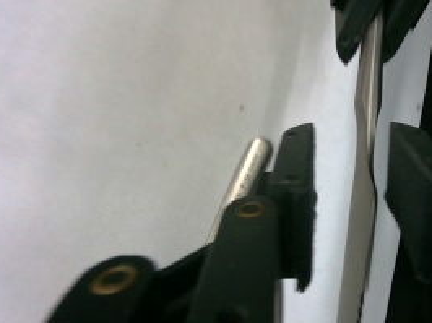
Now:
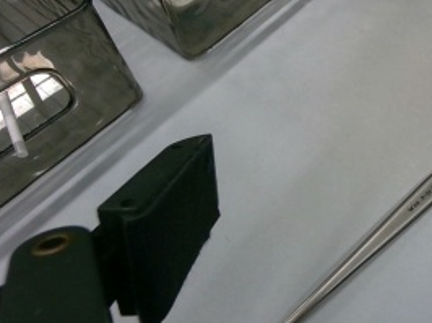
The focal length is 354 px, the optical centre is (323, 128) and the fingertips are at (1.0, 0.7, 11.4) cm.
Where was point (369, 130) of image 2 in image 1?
[162, 127]
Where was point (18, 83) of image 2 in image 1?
out of view
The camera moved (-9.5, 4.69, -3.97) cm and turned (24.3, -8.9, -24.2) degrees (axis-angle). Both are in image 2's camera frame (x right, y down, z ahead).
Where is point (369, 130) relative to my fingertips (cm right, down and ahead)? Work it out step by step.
In image 1: (162, 127)
Lens distortion: small
Corrected for the turn = (162, 127) rotated by (-24.3, 8.9, 24.2) degrees = (200, 220)
Shift in x = 200 - 369 = -169 px
Pixels from centre = 200 - 323 = -123 px
Depth = (focal length * move right - pixels from centre * move ahead) / shift = (354 * (-9.5) - (-123) * (-3.97)) / (-169) = (-3363 - 488.31) / (-169) = -3851.31 / (-169) = 22.8 cm
Right of the camera = (x - centre x) * depth / focal length = (369 - 323) * 22.8 / 354 = 3.0 cm
Down from the camera = (y - centre y) * depth / focal length = (130 - 128) * 22.8 / 354 = 0.1 cm
Offset = (right, down, depth) - fingertips = (3.0, 0.1, 22.8) - (1.0, 0.7, 11.4) = (2.0, -0.6, 11.4) cm
Would closing now pinch that exact spot? no
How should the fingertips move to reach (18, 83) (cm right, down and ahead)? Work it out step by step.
In image 1: out of view, so can't triangulate
Estimated depth: about 15.8 cm
Right of the camera: about -13.8 cm
Down from the camera: about -2.0 cm
Offset = (right, down, depth) - fingertips = (-13.8, -2.0, 15.8) - (1.0, 0.7, 11.4) = (-14.8, -2.7, 4.4) cm
Would closing now pinch that exact spot? no
